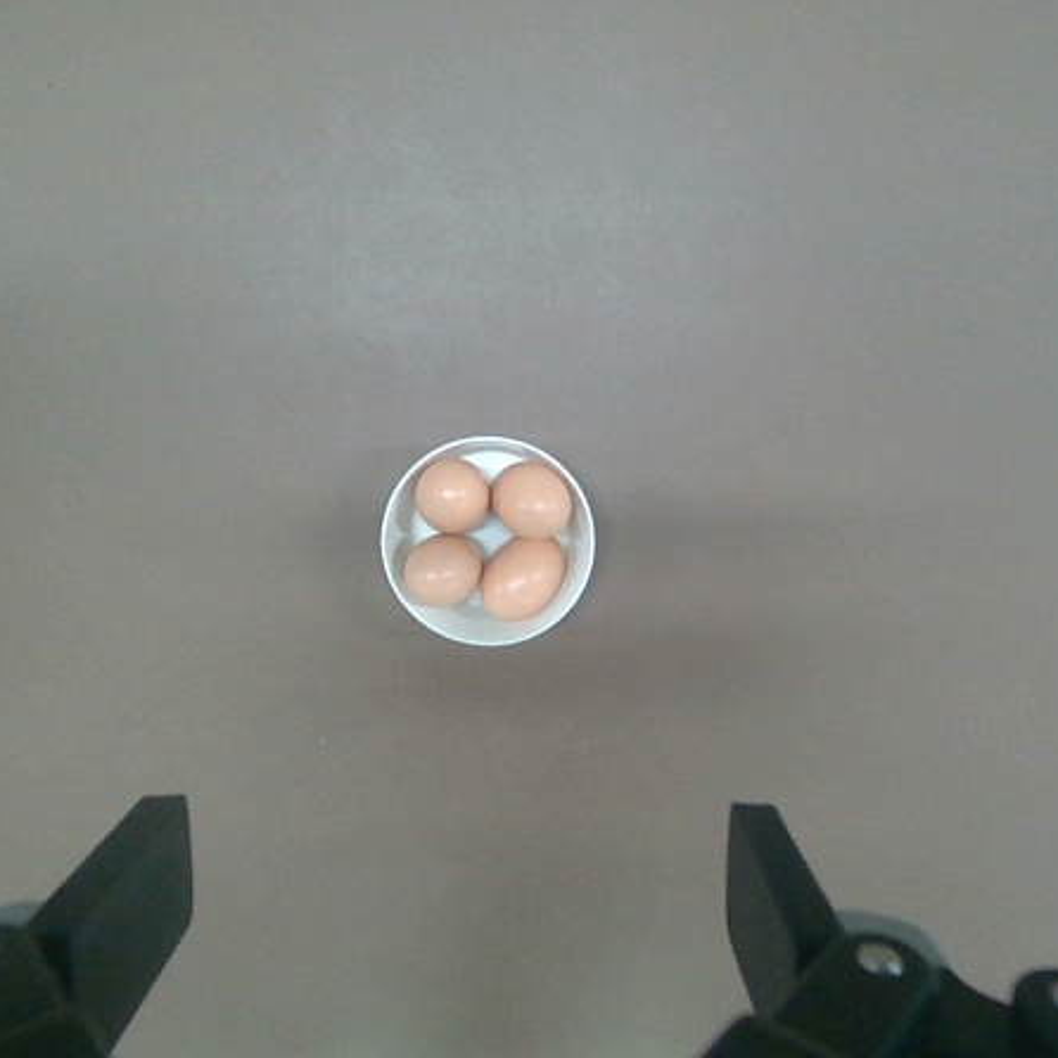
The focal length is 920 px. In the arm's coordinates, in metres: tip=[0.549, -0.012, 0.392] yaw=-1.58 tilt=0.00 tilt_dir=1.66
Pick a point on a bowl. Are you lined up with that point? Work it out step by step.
Bowl: pixel (487, 542)
Going straight down, the gripper lands at: (505, 525)
Gap right in the image ≈ -0.011 m
Gap up in the image ≈ -0.013 m
Image right, in the arm's axes = (cos(yaw), sin(yaw)) = (cos(-1.58), sin(-1.58)) = (-0.009, -1.000)
Image up, in the arm's axes = (-sin(yaw), cos(yaw)) = (1.000, -0.009)
Move = gap right * image right + gap up * image up = -0.011 * (-0.009, -1.000) + (-0.013) * (1.000, -0.009) = (-0.013, 0.011) m
New position = tip + move = (0.549, -0.012) + (-0.013, 0.011) = (0.536, -0.001) m
Distance to move = sqrt((-0.013)^2 + 0.011^2) = 0.017 m
Lined up (within 0.02 m)? 0.017 < 0.02, so yes
